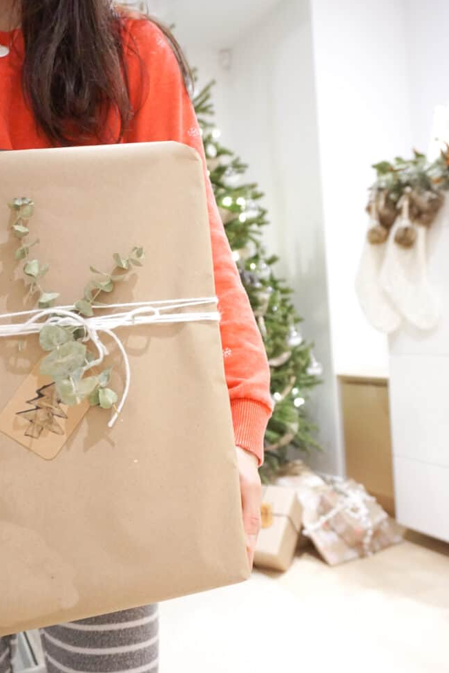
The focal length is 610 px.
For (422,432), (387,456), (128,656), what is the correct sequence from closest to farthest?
(128,656)
(422,432)
(387,456)

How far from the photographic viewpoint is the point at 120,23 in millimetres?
699

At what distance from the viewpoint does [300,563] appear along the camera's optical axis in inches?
83.8

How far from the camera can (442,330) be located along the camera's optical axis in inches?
78.4

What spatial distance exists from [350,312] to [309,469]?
0.78 meters

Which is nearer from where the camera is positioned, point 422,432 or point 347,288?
point 422,432

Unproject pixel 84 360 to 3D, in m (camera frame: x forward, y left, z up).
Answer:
(0.44, 0.10, -0.02)

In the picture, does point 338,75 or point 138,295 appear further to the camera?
point 338,75

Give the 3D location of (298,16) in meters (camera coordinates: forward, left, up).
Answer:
(2.91, -0.35, 1.52)

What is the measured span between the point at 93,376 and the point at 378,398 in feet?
7.30

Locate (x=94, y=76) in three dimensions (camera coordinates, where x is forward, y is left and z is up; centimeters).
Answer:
(65, 14, 28)

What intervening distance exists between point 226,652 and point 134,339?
136 centimetres

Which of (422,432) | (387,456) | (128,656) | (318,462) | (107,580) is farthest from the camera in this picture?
(318,462)

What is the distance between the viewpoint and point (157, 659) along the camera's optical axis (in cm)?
61

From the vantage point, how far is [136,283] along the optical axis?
0.46m

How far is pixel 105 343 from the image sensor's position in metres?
0.46

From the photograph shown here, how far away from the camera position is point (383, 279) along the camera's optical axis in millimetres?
2148

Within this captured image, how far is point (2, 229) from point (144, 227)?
11 centimetres

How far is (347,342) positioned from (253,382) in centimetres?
241

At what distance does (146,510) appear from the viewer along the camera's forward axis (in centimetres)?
45

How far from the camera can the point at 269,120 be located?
3.23 m

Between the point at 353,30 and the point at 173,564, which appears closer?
the point at 173,564

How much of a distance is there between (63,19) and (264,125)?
108 inches
